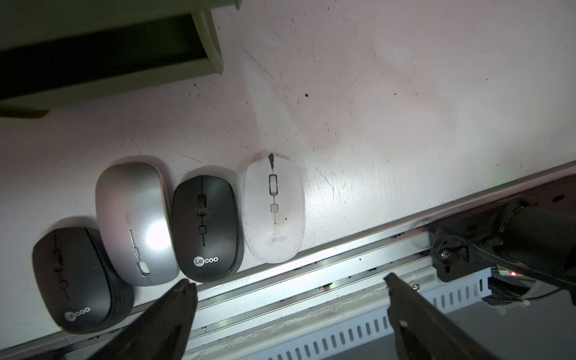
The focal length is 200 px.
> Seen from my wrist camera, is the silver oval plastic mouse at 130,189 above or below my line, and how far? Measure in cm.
Up 0.3 cm
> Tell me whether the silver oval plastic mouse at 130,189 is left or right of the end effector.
Left
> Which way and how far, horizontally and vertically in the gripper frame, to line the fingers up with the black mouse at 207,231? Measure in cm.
Left 7.1 cm, then down 3.1 cm
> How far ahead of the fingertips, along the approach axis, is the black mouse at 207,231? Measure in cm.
7.4 cm
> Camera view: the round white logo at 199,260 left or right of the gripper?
Left
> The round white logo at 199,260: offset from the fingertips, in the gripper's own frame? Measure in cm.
Left 7.8 cm, then down 5.3 cm, then forward 6.5 cm
